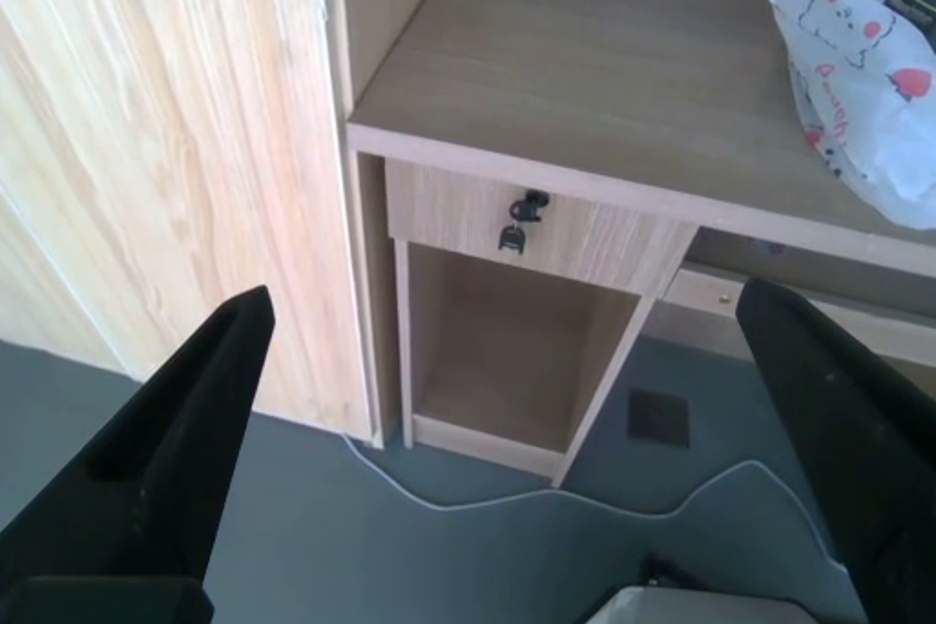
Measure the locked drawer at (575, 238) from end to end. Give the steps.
Real span ≈ 27.4 cm
Edges: (387, 196), (677, 261)
Span in pixels = √((677 − 387)² + (261 − 196)²) = 297 px
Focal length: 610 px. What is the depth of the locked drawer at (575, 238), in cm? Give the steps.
Distance = focal length × real span ÷ span in pixels = 610 × 27.4 ÷ 297 = 56.3 cm
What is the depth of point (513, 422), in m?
0.955
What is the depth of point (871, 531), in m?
0.090
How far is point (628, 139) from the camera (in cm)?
51.1
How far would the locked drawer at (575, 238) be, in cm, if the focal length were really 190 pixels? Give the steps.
Distance = focal length × real span ÷ span in pixels = 190 × 27.4 ÷ 297 = 17.5 cm
